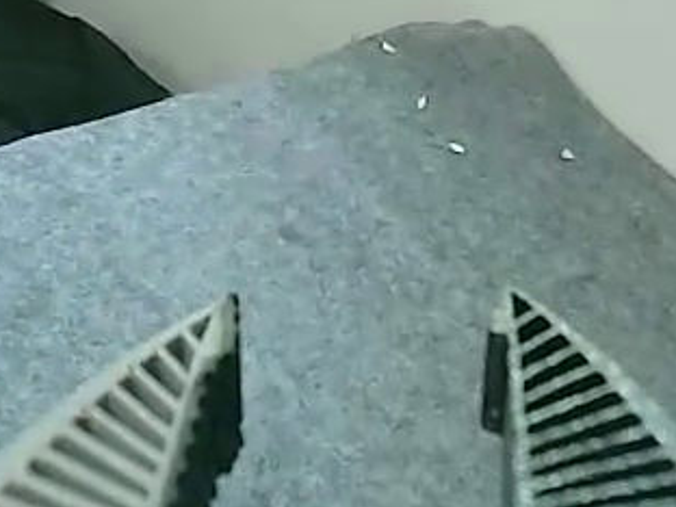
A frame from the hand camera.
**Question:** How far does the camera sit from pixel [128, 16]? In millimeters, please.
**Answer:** About 1101 mm.

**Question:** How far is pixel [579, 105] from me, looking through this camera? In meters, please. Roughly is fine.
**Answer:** Close to 0.60 m.

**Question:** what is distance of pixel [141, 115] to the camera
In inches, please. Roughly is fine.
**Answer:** Roughly 21 in from the viewpoint.

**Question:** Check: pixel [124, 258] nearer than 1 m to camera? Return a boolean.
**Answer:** true

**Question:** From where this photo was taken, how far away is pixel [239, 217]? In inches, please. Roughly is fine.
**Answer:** Roughly 19 in.

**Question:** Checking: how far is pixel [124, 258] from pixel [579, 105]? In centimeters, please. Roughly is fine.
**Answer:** 30 cm or so.

